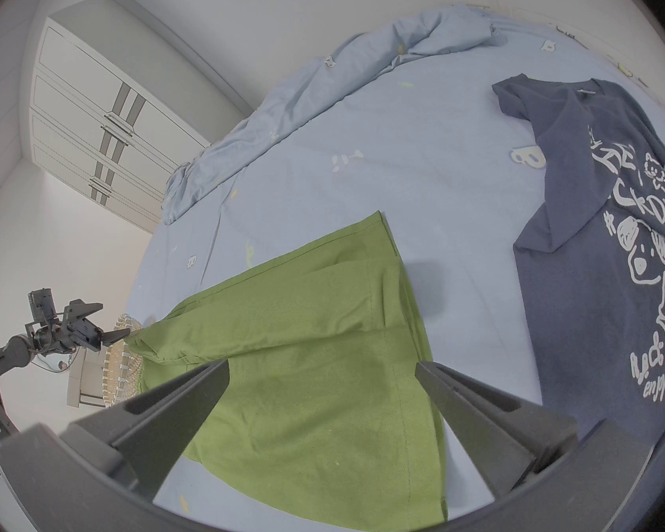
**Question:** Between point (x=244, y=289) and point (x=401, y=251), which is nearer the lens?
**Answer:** point (x=401, y=251)

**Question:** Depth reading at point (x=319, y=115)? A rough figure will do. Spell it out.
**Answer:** forty centimetres

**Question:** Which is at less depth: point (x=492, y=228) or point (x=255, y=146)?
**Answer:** point (x=492, y=228)

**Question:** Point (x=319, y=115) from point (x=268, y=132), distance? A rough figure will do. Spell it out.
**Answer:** fourteen centimetres

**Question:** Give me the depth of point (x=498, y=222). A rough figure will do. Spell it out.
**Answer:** fourteen centimetres

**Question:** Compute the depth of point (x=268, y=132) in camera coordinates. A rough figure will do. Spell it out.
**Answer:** forty-five centimetres

